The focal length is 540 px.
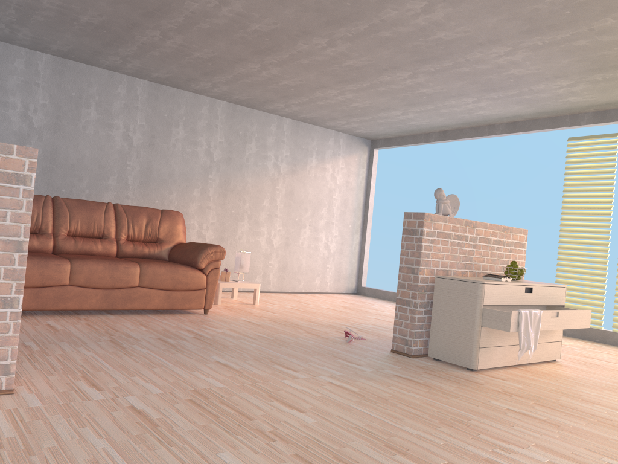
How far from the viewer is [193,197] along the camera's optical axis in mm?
6722

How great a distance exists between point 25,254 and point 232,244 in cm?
480

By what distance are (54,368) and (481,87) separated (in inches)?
180

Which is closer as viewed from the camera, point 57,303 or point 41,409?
point 41,409

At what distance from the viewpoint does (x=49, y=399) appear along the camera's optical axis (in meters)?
2.27

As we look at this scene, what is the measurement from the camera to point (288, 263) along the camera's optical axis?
767 centimetres

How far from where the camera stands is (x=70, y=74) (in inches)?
228

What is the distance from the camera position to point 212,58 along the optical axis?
5282 mm

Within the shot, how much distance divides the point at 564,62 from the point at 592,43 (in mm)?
439

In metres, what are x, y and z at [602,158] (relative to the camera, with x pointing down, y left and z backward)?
(-0.79, -3.17, -5.77)

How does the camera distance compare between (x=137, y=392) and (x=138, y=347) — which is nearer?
(x=137, y=392)

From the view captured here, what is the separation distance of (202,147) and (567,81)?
164 inches

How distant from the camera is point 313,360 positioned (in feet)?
11.4

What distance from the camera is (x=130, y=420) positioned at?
2.11 metres

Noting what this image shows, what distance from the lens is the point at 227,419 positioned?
2224 millimetres

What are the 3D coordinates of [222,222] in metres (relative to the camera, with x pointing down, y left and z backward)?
(-0.12, 1.12, -7.00)

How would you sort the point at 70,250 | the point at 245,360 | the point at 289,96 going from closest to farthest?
1. the point at 245,360
2. the point at 70,250
3. the point at 289,96

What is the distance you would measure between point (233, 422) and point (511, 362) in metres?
2.42

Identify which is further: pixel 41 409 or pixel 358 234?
pixel 358 234

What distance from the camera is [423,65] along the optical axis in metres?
4.90

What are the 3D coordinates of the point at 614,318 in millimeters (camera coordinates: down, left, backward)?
(891, -3166, -5543)

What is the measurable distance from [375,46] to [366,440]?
11.3 ft

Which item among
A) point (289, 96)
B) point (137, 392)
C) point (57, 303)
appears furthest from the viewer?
point (289, 96)
